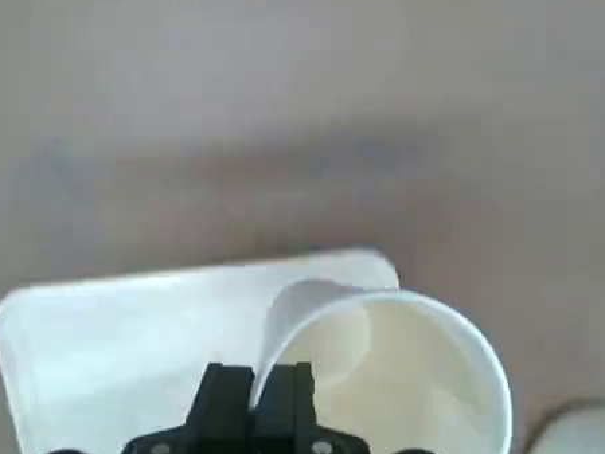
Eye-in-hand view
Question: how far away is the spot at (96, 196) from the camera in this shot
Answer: About 36.9 cm.

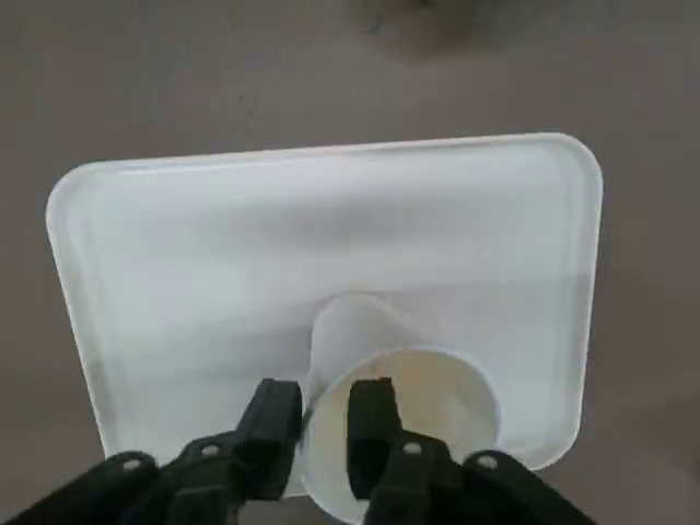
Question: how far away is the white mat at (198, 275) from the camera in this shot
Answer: About 24.4 cm.

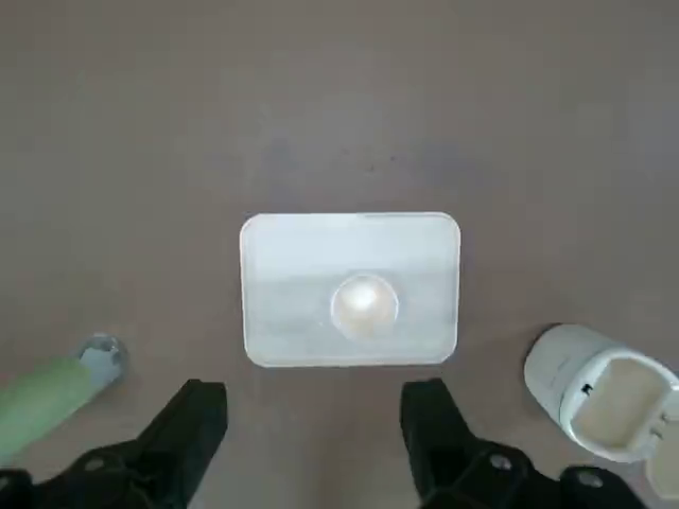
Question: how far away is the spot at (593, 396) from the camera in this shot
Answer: About 54.6 cm.

